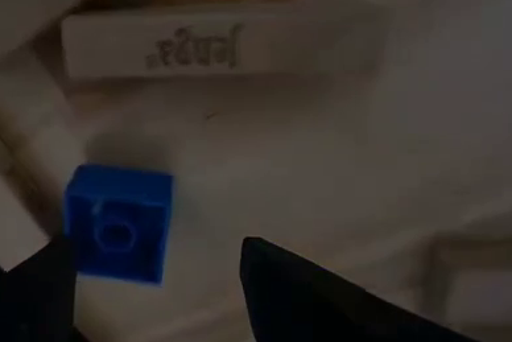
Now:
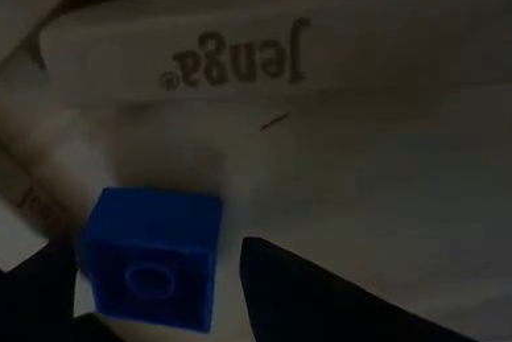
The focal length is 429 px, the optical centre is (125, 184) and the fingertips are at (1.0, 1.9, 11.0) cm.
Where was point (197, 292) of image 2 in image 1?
[152, 245]
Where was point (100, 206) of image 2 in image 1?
[77, 177]
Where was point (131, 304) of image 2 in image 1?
[97, 260]
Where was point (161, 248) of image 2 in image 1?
[131, 202]
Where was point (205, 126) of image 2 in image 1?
[163, 114]
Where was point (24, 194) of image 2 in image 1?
[10, 167]
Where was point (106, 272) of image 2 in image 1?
[80, 230]
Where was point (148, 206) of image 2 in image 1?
[117, 176]
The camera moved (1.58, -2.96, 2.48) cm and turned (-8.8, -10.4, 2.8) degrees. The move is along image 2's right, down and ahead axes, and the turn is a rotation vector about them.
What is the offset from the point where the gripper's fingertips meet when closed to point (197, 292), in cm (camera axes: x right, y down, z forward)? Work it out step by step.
Match in image 1: (152, 245)
Lens distortion: small
Without the rotation = (152, 245) rotated by (8.8, 10.4, -2.8) degrees = (233, 176)
Disparity in y = 176 − 292 = -116 px
Pixels from centre = 176 − 184 = -8 px
Depth = (focal length × move down − pixels from centre × move ahead) / disparity = (429 × (-2.96) − (-8) × 2.48) / (-116) = (-1269.84 − (-19.84)) / (-116) = -1250 / (-116) = 10.8 cm
Right of the camera = (x − centre x) × depth / focal length = (197 − 125) × 10.8 / 429 = 1.8 cm
Down from the camera = (y − centre y) × depth / focal length = (292 − 184) × 10.8 / 429 = 2.7 cm
Offset = (right, down, depth) − fingertips = (1.8, 2.7, 10.8) − (1.0, 1.9, 11.0) = (0.8, 0.8, -0.2) cm
Between the fingers? yes
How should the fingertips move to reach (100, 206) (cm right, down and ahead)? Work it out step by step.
Match in image 1: (77, 177)
Lens distortion: small
Without the rotation = (77, 177) rotated by (8.8, 10.4, -2.8) degrees = (153, 111)
Disparity in y = 111 − 206 = -95 px
Pixels from centre = 111 − 184 = -73 px
Depth = (focal length × move down − pixels from centre × move ahead) / disparity = (429 × (-2.96) − (-73) × 2.48) / (-95) = (-1269.84 − (-181.04)) / (-95) = -1088.8 / (-95) = 11.5 cm
Right of the camera = (x − centre x) × depth / focal length = (100 − 125) × 11.5 / 429 = -0.7 cm
Down from the camera = (y − centre y) × depth / focal length = (206 − 184) × 11.5 / 429 = 0.6 cm
Offset = (right, down, depth) − fingertips = (-0.7, 0.6, 11.5) − (1.0, 1.9, 11.0) = (-1.7, -1.3, 0.5) cm
Between the fingers? maybe
